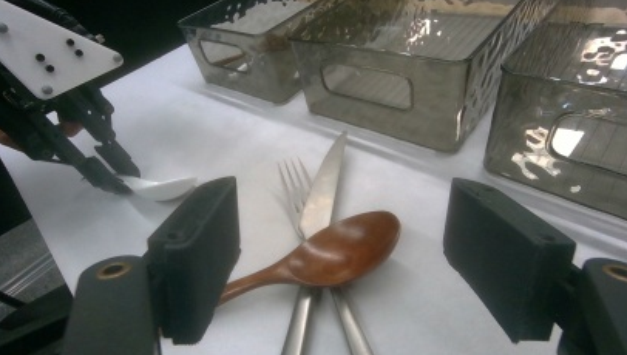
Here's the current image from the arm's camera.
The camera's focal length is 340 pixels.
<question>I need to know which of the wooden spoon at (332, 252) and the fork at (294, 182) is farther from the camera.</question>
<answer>fork</answer>
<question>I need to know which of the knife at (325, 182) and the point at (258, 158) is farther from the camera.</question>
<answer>point at (258, 158)</answer>
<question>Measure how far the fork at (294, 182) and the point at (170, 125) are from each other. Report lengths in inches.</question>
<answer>7</answer>
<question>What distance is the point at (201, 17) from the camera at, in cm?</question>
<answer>41</answer>
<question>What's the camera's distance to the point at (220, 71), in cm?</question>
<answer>39</answer>
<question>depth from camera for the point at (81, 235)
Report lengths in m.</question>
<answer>0.27</answer>
